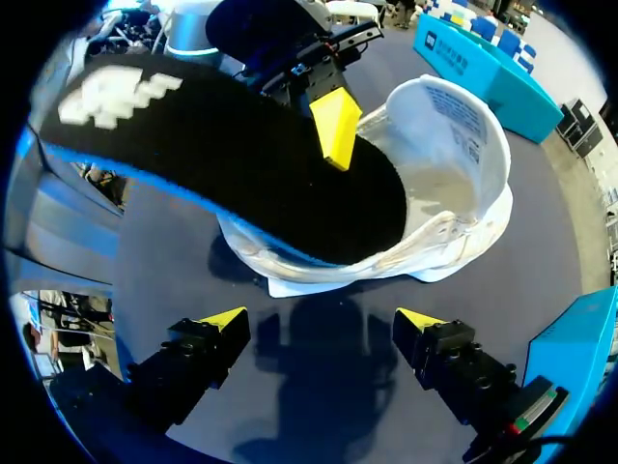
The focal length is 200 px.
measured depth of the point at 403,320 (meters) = 0.101
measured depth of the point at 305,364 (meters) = 0.166
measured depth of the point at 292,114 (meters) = 0.083
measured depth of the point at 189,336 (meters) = 0.057
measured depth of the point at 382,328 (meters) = 0.174
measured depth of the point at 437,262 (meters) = 0.142
